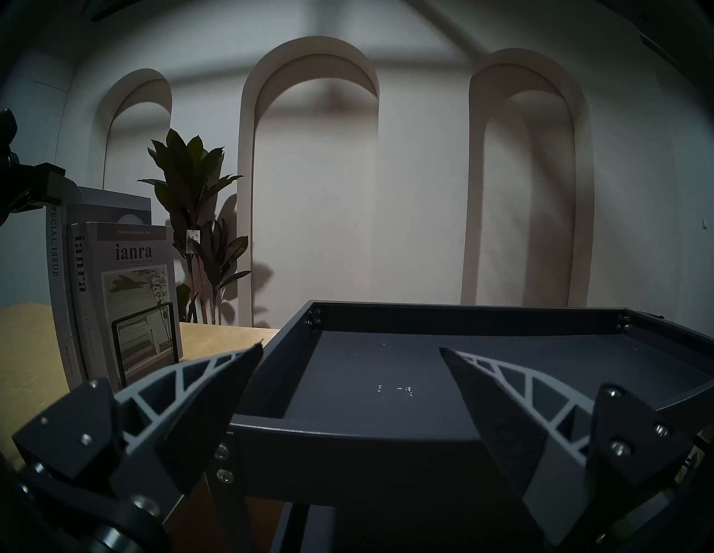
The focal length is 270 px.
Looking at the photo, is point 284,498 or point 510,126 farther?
point 510,126

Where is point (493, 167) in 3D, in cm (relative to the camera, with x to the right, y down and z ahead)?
(86.4, -67.3, 158.1)

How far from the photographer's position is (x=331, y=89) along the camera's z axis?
1.593 m

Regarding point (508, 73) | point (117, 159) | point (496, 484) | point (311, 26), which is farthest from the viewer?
point (117, 159)

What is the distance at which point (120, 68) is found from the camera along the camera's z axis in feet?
4.825

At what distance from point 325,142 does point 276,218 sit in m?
0.565

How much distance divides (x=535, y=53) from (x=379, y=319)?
1.961 meters

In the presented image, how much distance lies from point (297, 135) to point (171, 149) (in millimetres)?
755

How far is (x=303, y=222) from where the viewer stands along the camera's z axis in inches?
67.11

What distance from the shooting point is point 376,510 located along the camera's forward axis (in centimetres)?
15.1

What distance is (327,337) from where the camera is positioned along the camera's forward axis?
0.462 meters

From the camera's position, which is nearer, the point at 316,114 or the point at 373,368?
the point at 373,368

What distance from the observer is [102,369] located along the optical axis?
0.277 metres

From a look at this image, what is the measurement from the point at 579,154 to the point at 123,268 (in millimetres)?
2223

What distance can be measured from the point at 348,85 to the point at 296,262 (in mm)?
1166

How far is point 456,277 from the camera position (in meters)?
1.482

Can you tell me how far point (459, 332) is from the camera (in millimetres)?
485

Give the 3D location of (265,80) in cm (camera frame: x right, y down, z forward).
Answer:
(-56.2, -126.4, 158.9)

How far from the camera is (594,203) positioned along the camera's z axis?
1373 mm

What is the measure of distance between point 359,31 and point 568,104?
56.02 inches

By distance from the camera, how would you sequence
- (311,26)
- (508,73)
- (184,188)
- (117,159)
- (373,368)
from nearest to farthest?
(373,368)
(184,188)
(311,26)
(508,73)
(117,159)

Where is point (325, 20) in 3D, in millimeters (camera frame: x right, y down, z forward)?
(-165, -1513, 1366)

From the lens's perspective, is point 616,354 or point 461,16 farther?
point 461,16
